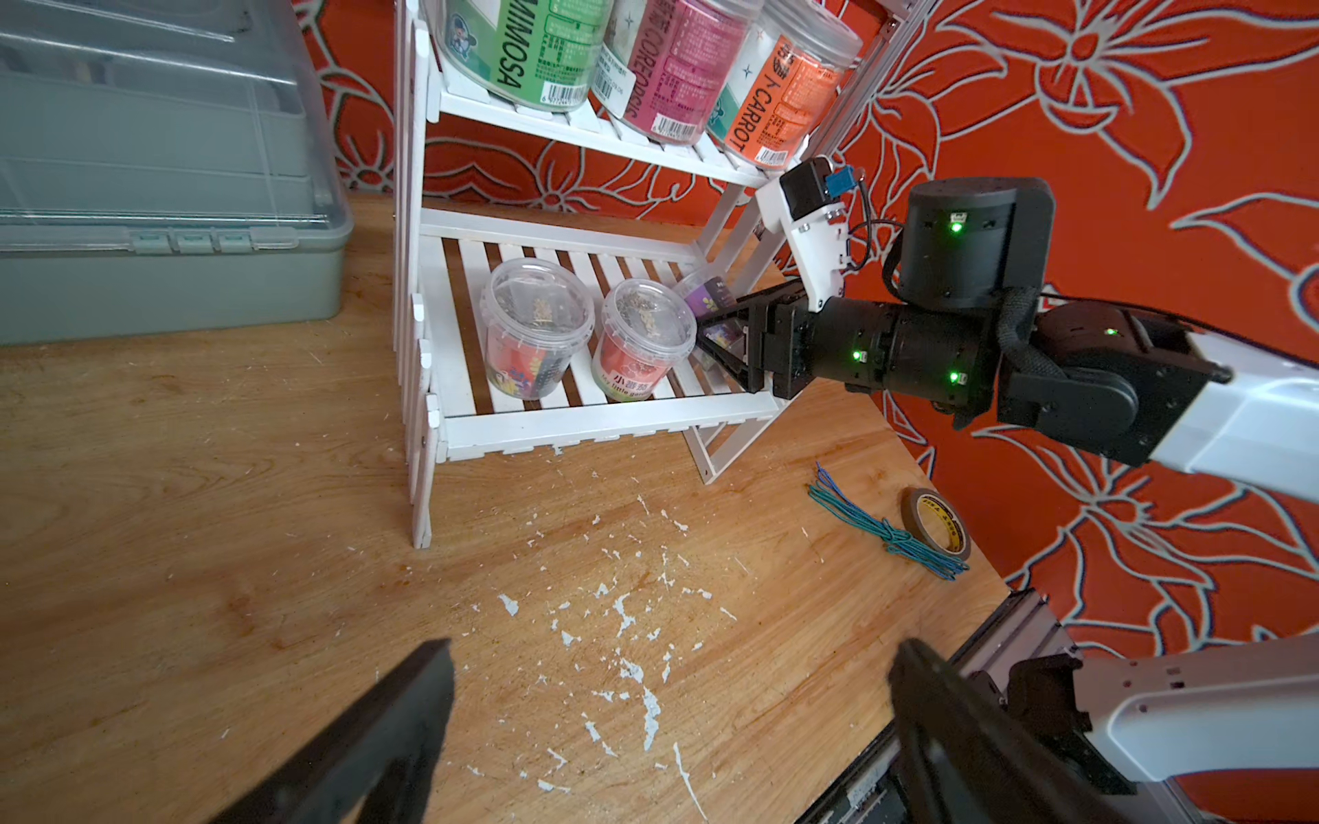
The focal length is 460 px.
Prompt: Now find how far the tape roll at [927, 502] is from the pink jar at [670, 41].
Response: It comes to 63.3 cm.

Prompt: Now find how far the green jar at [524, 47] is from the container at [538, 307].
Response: It comes to 12.6 cm.

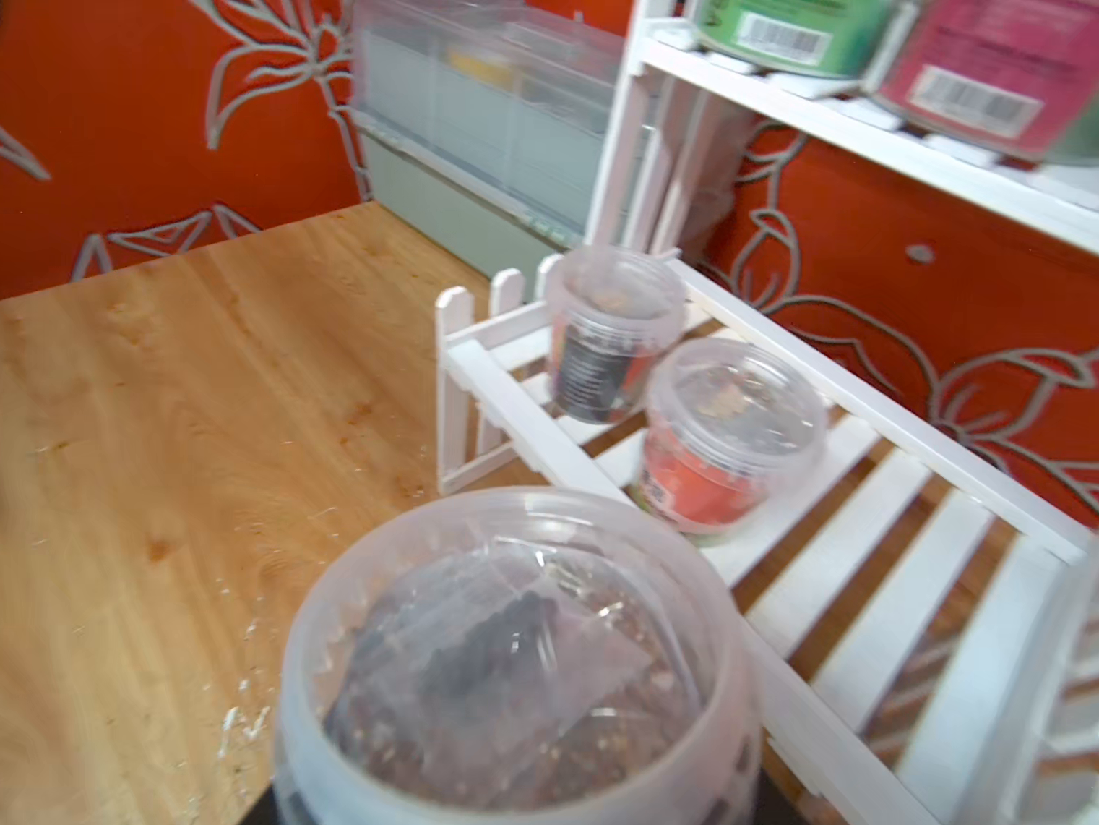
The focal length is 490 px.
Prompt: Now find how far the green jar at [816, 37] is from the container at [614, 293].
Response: It comes to 11.9 cm.

